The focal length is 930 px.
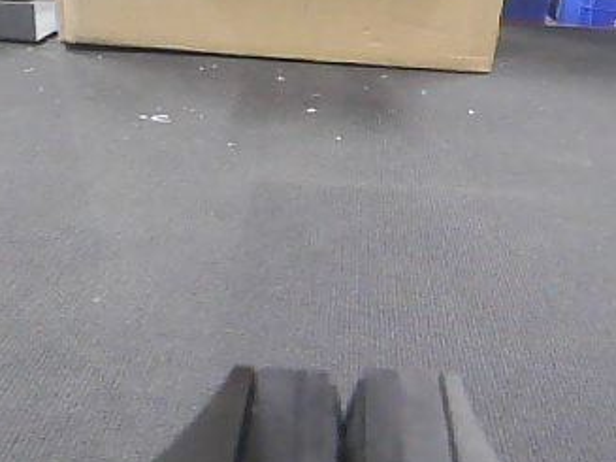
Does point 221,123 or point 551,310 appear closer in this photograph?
point 551,310

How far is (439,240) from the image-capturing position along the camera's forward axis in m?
0.533

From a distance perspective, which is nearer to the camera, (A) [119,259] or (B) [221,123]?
(A) [119,259]

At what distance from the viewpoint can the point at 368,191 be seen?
60.0cm

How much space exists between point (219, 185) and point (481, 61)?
44.6 centimetres

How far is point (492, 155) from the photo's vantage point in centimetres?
69.1

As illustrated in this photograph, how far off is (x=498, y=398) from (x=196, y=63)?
0.586 meters

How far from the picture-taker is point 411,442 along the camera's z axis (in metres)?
0.096

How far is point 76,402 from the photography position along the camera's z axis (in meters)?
0.357

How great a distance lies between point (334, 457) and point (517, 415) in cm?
29.0

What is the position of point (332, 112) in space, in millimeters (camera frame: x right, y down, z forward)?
(20, -98, 771)

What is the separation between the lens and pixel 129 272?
46.7 centimetres

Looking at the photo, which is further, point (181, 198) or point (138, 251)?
point (181, 198)

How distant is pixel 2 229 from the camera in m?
0.504

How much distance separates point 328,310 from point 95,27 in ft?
1.793

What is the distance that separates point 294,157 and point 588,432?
0.343m

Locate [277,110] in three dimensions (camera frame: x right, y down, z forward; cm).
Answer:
(-2.5, -9.9, 76.5)

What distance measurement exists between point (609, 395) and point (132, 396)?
196 mm

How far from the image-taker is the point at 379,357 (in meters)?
0.405

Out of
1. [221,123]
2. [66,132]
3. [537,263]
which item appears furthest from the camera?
[221,123]

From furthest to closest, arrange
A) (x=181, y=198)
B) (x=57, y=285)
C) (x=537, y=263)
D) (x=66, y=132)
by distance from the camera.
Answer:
(x=66, y=132), (x=181, y=198), (x=537, y=263), (x=57, y=285)

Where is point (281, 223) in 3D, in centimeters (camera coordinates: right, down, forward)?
(-1.5, -0.4, 54.1)

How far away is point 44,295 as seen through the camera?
0.436 meters
